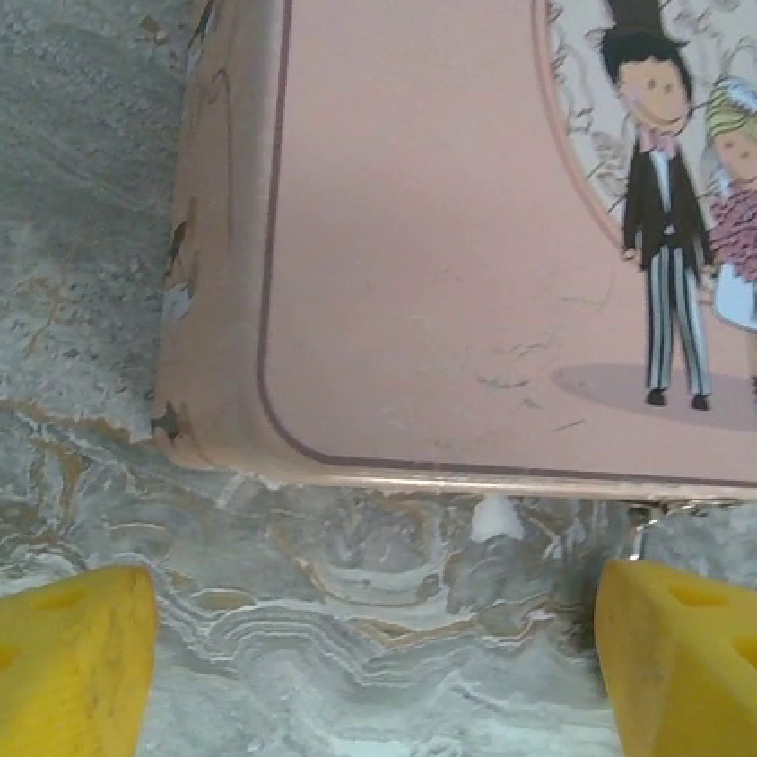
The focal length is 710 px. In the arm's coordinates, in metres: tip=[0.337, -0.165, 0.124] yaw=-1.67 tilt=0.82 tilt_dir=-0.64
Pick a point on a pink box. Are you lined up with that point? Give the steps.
Pink box: pixel (463, 266)
Where the gripper would land, going straight down: (175, 554)
Error right in the image ≈ 0.029 m
Error up in the image ≈ 0.057 m
Image right, in the arm's axes = (cos(yaw), sin(yaw)) = (cos(-1.67), sin(-1.67)) = (-0.099, -0.995)
Image up, in the arm's axes = (-sin(yaw), cos(yaw)) = (0.995, -0.099)
Move = error right × image right + error up × image up = 0.029 × (-0.099, -0.995) + 0.057 × (0.995, -0.099) = (0.054, -0.034) m
New position = tip + move = (0.337, -0.165) + (0.054, -0.034) = (0.391, -0.199) m
Length of the move = √(0.054² + (-0.034)²) = 0.064 m
Lined up (within 0.02 m)? 0.064 ≥ 0.02, so no
